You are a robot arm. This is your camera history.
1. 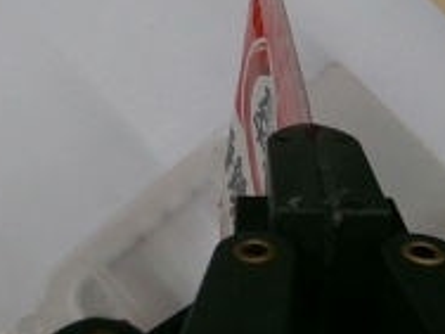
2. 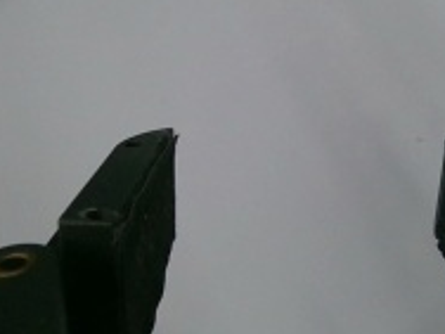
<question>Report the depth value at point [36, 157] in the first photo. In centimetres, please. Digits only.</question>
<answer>38.6</answer>
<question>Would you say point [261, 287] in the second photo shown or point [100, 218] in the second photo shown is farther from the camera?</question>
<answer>point [261, 287] in the second photo shown</answer>
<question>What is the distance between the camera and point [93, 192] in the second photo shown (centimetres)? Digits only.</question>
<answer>7.8</answer>
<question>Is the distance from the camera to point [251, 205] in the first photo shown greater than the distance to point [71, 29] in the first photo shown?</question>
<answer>no</answer>
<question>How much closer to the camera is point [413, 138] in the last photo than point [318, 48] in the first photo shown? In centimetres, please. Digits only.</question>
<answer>12.1</answer>
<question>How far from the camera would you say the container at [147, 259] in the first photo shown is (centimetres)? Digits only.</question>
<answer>36.9</answer>
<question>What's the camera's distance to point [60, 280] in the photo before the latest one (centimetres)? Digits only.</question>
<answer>36.0</answer>
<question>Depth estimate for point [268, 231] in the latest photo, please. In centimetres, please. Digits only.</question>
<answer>29.9</answer>
